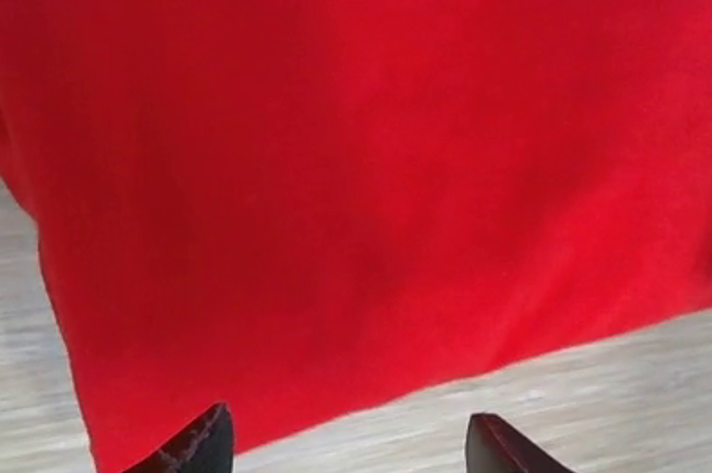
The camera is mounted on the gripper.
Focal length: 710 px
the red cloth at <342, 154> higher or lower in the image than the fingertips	Higher.
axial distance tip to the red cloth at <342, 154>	7 centimeters.
